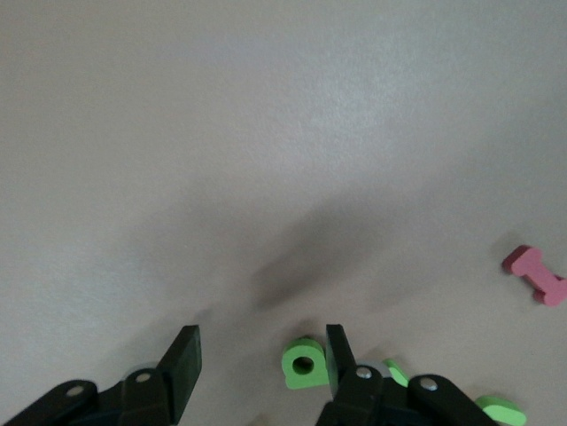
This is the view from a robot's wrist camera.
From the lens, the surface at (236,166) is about 18.0 cm away.
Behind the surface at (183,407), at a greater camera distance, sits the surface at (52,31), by 4.5 cm.
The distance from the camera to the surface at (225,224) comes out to 18.5 cm.
